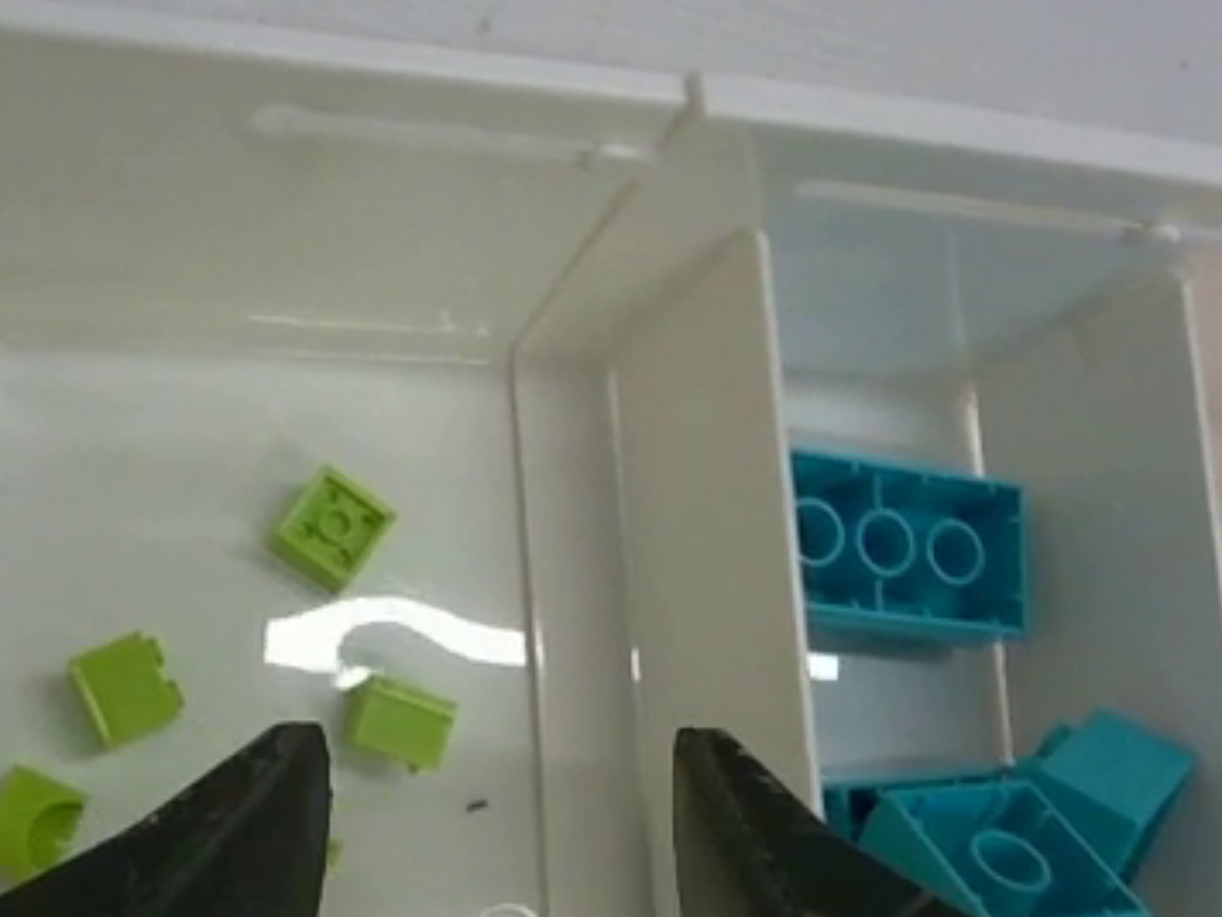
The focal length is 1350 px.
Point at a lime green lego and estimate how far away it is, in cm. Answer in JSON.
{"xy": [338, 520], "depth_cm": 24.1}
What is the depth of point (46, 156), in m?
0.179
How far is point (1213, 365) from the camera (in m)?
0.300
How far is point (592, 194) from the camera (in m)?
0.202
